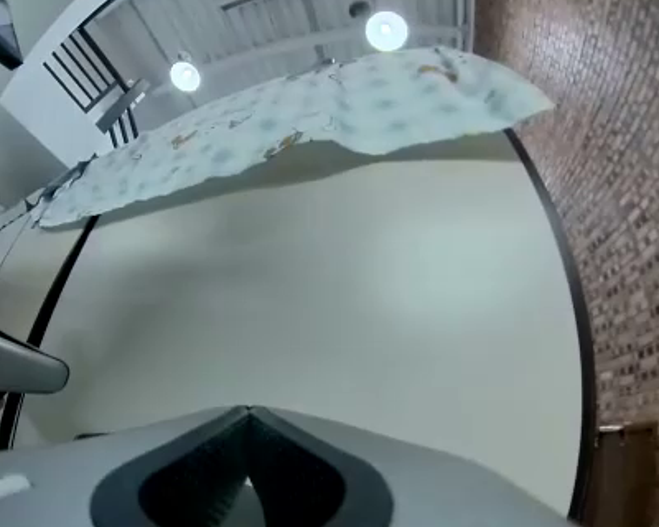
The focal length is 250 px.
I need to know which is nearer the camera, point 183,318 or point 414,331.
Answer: Point 414,331
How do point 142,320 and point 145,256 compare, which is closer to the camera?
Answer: Point 142,320
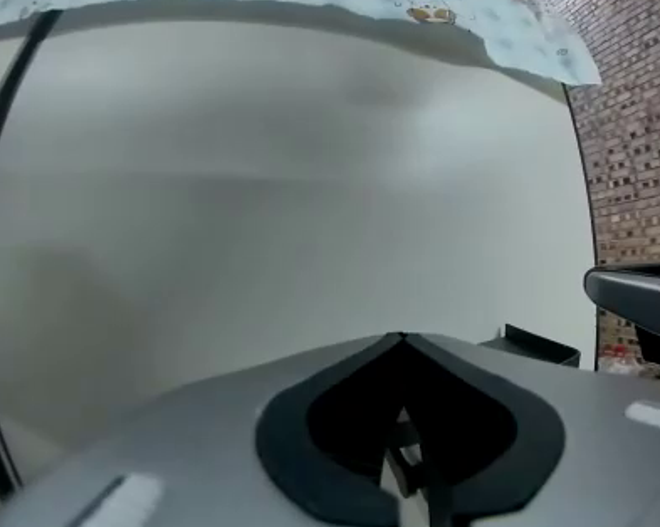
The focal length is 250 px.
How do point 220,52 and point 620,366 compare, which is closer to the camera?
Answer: Point 220,52
